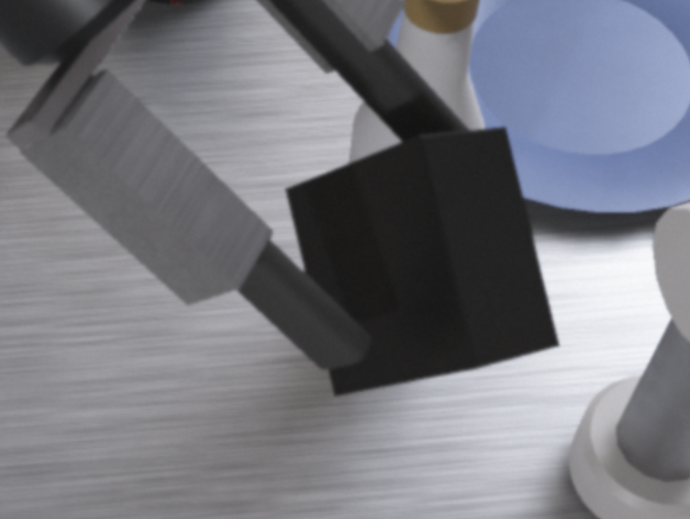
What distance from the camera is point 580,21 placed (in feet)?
2.76

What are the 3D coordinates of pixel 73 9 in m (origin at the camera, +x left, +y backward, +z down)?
(0.066, -0.324, -0.061)

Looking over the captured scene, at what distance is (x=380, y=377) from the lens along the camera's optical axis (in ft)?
1.31

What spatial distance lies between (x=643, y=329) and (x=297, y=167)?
0.21 meters

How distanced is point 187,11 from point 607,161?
274 mm

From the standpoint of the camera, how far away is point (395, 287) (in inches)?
15.32

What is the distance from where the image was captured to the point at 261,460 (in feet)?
2.16

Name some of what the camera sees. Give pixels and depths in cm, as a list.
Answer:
- plate [617, 66]: 82.2 cm
- box [426, 256]: 37.9 cm

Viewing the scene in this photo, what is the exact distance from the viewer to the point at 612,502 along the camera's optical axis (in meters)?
0.63

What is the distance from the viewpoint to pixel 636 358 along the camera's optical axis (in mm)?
708

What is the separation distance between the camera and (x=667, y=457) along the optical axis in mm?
611

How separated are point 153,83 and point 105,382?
0.21 metres

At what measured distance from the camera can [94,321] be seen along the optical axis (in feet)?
2.29

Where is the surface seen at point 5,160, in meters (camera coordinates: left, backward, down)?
(0.196, -0.758, -0.058)
